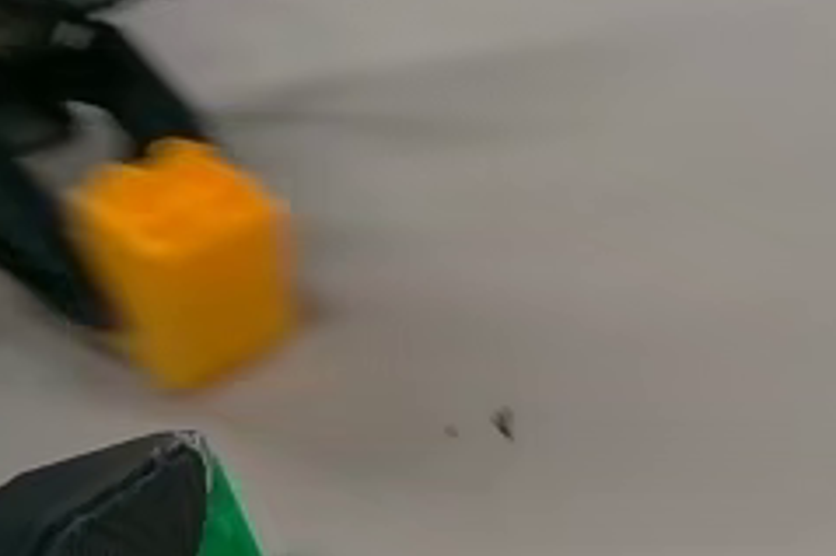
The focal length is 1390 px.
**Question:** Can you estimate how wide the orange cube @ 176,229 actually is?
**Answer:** Around 0.041 m, I'd say.

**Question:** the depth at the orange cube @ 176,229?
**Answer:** I'd say 0.282 m.

